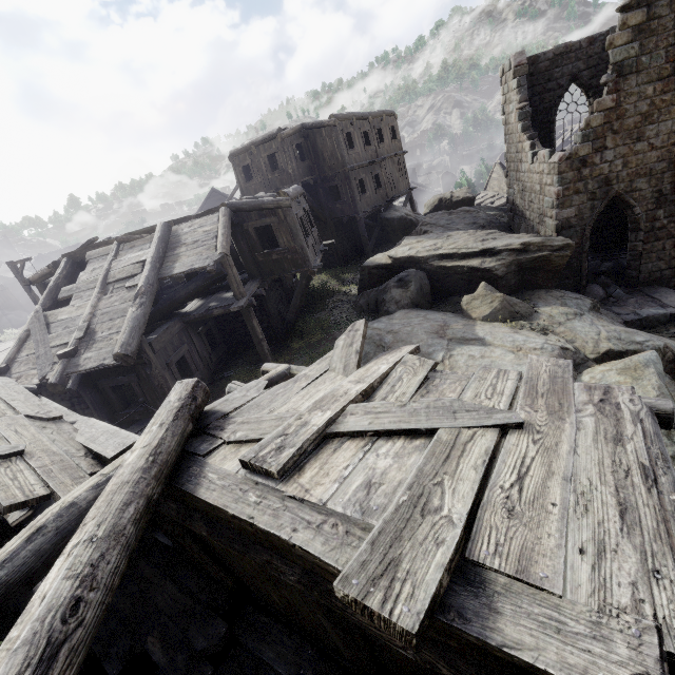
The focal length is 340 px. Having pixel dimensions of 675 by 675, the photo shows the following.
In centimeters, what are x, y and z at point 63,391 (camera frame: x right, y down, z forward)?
(-784, 156, 966)

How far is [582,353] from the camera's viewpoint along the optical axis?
29.3 ft

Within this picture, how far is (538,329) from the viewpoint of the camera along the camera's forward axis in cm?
1020

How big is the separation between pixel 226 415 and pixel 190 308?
9.69 m

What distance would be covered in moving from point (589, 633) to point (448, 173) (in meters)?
73.4

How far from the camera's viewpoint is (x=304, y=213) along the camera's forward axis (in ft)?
50.0

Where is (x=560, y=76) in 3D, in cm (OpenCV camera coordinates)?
(1021, -1195, 1545)

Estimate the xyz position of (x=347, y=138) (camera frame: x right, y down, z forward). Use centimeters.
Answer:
(63, -1258, 2136)

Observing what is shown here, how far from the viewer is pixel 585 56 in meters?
15.0

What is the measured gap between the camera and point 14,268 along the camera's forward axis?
20.2m

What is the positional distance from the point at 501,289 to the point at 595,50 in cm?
1215

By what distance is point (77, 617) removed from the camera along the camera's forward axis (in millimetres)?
2031

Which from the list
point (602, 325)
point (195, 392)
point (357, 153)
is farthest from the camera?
point (357, 153)

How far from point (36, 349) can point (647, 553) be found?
14.0m

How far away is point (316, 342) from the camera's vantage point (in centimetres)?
1352

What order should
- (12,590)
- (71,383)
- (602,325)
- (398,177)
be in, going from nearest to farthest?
(12,590), (71,383), (602,325), (398,177)

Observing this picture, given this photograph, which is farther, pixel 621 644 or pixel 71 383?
pixel 71 383

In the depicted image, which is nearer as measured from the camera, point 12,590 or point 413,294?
point 12,590

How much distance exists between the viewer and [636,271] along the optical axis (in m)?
13.6

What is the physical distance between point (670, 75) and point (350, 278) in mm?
14635

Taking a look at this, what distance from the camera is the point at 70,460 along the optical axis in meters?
4.14

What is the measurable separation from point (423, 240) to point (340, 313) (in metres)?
5.05
